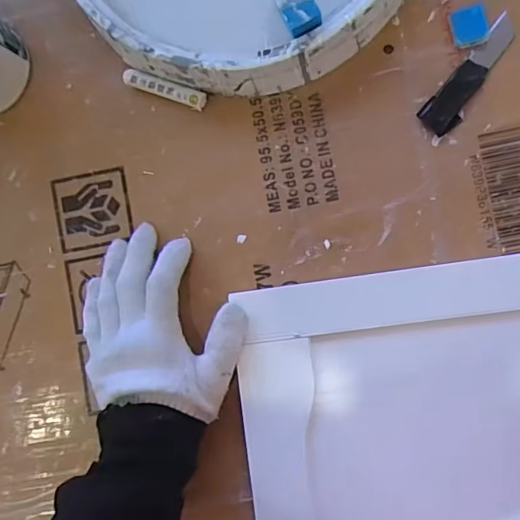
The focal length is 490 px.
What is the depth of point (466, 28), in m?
0.364
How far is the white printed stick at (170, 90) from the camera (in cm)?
38.6
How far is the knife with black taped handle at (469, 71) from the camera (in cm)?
36.8
